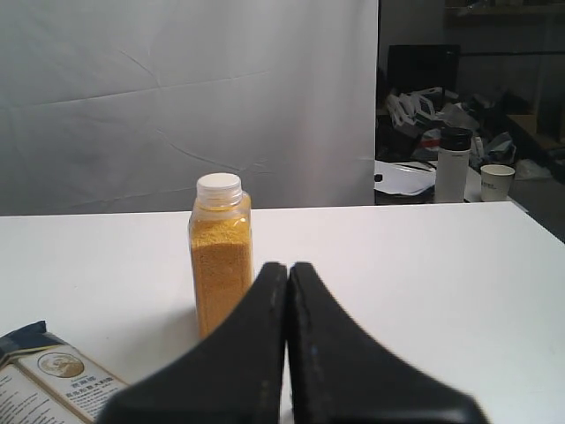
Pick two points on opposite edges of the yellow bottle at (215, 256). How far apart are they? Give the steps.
True size ≈ 5.3 cm
Endpoints: (191, 257), (252, 255)
Apparent size = √((252 - 191)² + (257 - 255)²) = 61 px
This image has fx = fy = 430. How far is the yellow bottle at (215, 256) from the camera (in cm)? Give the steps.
Depth = focal length × true size / apparent size = 430 × 5.3 / 61 = 37.4 cm
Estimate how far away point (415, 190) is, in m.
1.201
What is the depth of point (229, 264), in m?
0.379
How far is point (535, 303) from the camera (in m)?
0.475
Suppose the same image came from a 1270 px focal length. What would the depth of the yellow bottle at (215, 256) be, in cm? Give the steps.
Depth = focal length × true size / apparent size = 1270 × 5.3 / 61 = 110.3 cm
